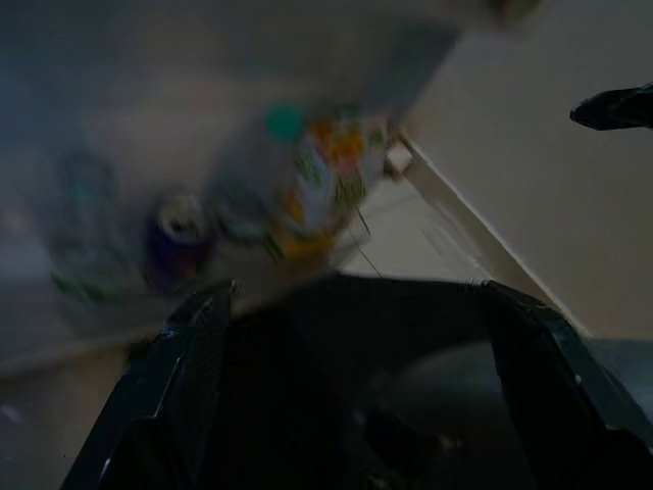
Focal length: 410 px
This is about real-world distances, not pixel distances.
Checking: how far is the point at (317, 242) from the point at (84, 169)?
roughly 260 mm
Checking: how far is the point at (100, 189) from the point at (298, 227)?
roughly 205 mm
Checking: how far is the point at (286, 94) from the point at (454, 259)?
roughly 923 mm
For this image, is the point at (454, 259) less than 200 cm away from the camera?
yes
